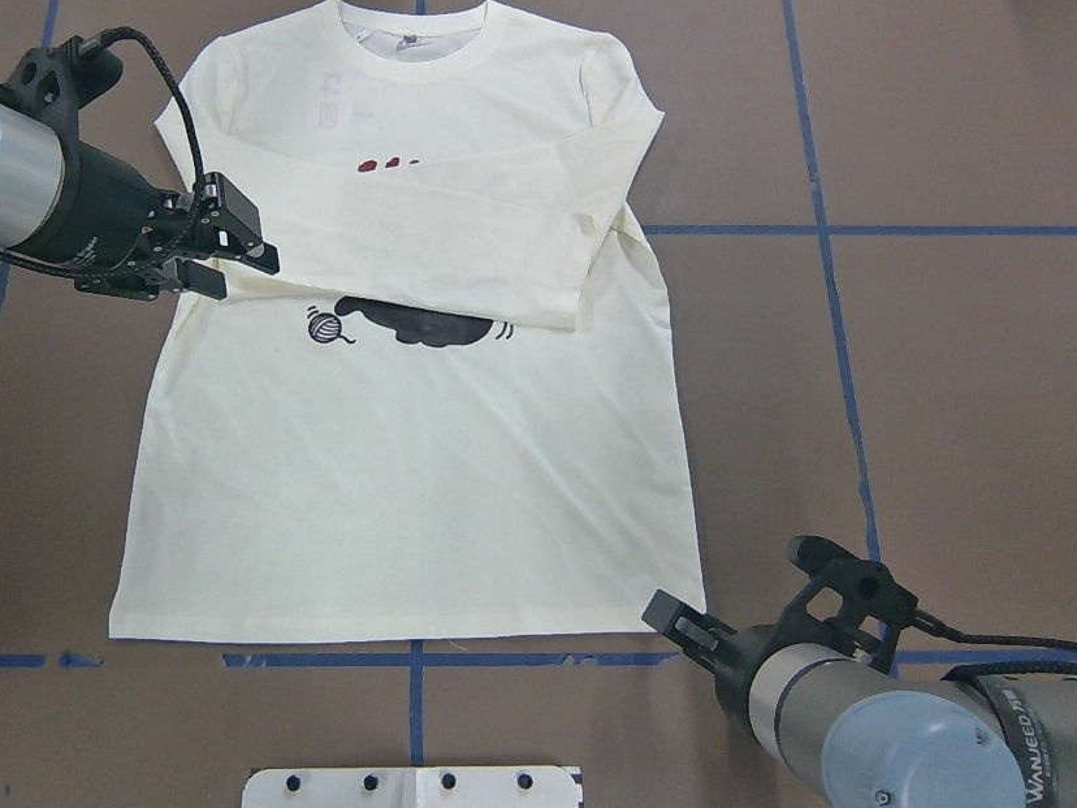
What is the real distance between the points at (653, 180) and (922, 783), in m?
0.626
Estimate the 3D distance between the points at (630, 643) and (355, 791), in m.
0.251
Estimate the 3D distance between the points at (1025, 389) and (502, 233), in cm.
51.1
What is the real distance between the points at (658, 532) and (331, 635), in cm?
29.5
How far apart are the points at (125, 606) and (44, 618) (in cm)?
6.9
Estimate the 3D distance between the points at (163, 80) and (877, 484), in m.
0.809
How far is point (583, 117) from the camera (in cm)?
93.9
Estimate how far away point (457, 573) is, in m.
0.782
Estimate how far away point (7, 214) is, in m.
0.488
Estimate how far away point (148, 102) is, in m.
0.944
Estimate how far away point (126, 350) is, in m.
0.854
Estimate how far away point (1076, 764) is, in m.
0.435
